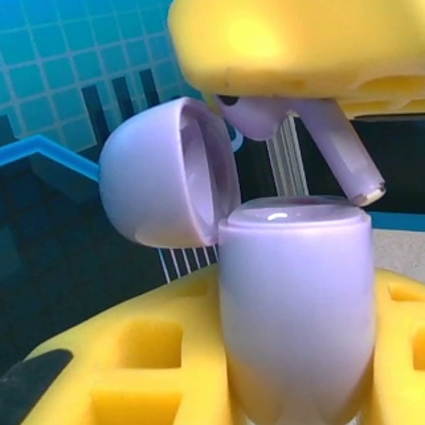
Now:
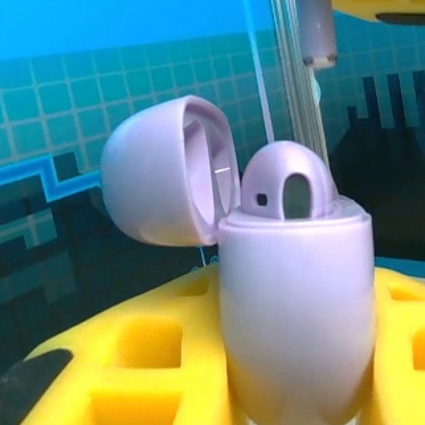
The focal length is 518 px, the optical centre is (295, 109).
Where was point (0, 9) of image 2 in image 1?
out of view
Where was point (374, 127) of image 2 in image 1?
hidden
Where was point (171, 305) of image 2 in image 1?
on the gripper
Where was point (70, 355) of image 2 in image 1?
on the gripper
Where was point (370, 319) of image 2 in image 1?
on the gripper
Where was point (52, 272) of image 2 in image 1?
out of view
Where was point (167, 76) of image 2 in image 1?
[111, 26]
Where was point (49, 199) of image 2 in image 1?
out of view
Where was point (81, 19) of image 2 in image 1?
out of view
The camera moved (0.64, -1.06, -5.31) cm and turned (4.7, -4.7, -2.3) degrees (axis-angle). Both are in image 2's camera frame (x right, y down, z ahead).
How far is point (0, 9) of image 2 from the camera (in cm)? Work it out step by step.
Same point in image 1: out of view, so can't triangulate
Depth: about 52.9 cm
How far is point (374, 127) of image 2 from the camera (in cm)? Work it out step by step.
Same point in image 1: hidden, so can't triangulate
Depth: about 83.7 cm
